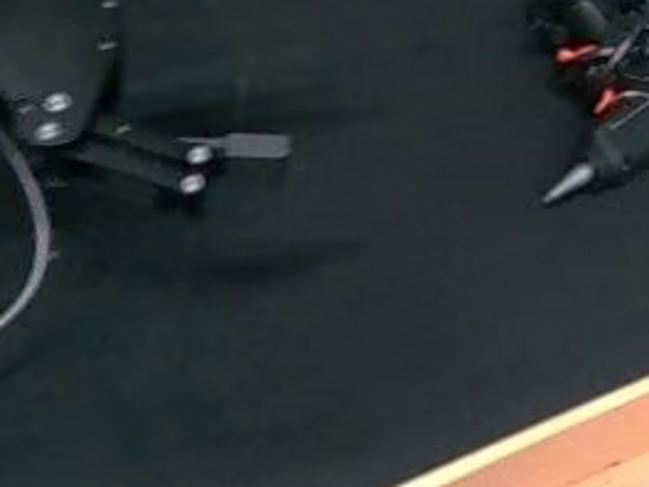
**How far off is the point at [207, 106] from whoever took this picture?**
46.9 centimeters.

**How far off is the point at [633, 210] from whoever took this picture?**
42.6 centimeters.

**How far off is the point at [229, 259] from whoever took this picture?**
39.9 centimeters.

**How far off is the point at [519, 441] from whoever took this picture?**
29.1 centimeters.

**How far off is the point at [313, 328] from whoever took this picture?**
37.4 centimeters.

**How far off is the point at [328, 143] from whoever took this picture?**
45.2 centimeters.

